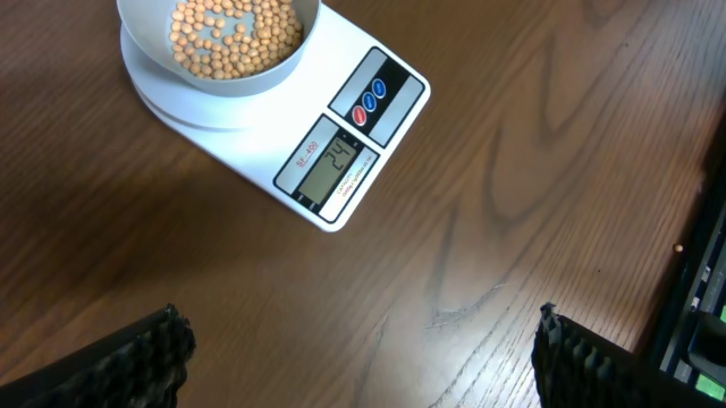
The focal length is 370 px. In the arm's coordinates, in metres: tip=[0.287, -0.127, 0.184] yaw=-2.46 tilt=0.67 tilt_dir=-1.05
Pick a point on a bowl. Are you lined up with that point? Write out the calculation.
Bowl: at (216, 40)
Spot straight below the gripper: (332, 300)
Error right in the picture ~ -0.087 m
Error up in the picture ~ 0.175 m
Picture right, in the arm's axes = (cos(yaw), sin(yaw)) = (cos(-2.46), sin(-2.46)) = (-0.777, -0.630)
Picture up, in the arm's axes = (-sin(yaw), cos(yaw)) = (0.630, -0.777)
Move = error right * picture right + error up * picture up = -0.087 * (-0.777, -0.630) + 0.175 * (0.630, -0.777) = (0.178, -0.081) m
Goal = tip + move = (0.287, -0.127) + (0.178, -0.081) = (0.465, -0.208) m
Distance to move = sqrt(0.178**2 + (-0.081)**2) = 0.196 m
Lined up (within 0.02 m)? 0.196 >= 0.02, so no
